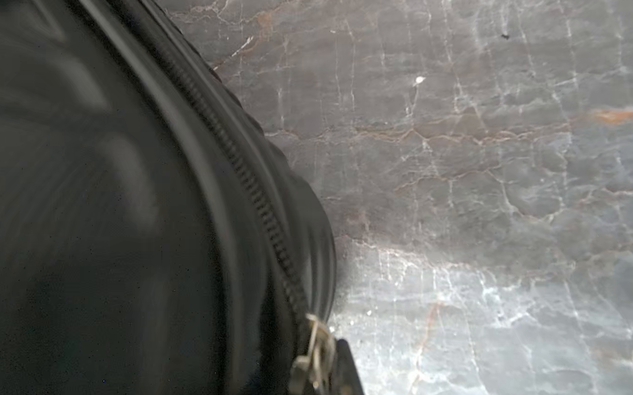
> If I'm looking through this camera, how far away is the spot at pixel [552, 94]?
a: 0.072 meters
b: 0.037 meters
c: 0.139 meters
c
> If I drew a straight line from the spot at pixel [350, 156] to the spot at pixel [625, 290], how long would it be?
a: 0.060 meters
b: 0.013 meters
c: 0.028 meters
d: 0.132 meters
d
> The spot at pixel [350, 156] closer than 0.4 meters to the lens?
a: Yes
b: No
a
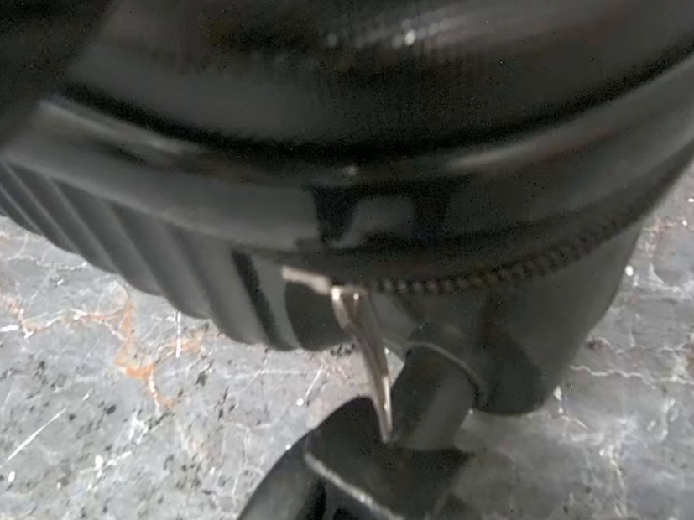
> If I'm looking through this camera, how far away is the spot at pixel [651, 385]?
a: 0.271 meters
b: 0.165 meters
b
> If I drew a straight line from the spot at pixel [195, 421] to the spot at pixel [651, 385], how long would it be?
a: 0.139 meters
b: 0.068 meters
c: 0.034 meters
a
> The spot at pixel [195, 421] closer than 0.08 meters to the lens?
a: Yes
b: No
b
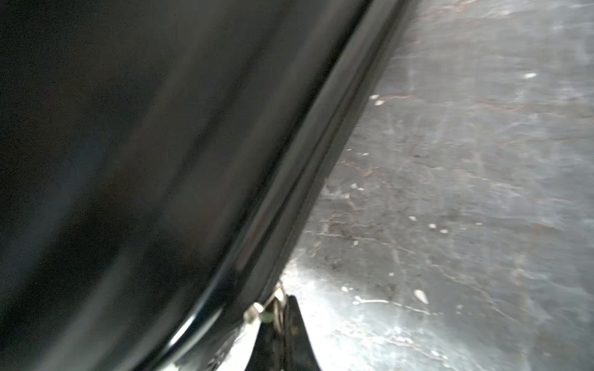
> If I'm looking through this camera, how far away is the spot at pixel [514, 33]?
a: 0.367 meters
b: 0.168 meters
b
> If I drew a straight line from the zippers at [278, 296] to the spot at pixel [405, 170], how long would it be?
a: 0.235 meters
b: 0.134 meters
b
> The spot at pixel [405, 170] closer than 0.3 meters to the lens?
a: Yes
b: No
a
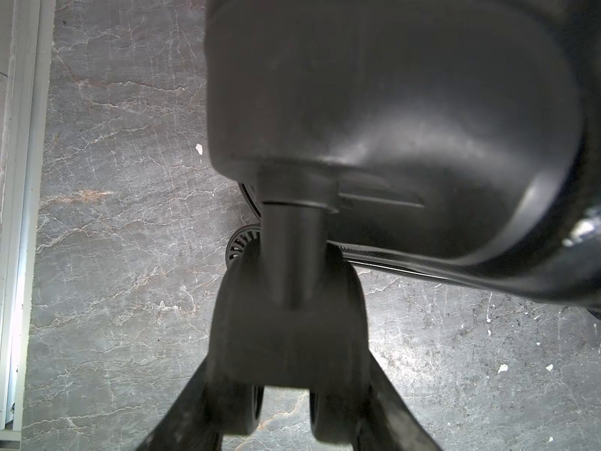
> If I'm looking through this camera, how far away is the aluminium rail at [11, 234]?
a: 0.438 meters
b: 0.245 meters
b
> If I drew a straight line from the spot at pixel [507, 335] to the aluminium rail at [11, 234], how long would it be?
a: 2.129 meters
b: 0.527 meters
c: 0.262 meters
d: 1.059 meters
b
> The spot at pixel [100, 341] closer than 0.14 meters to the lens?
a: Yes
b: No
b
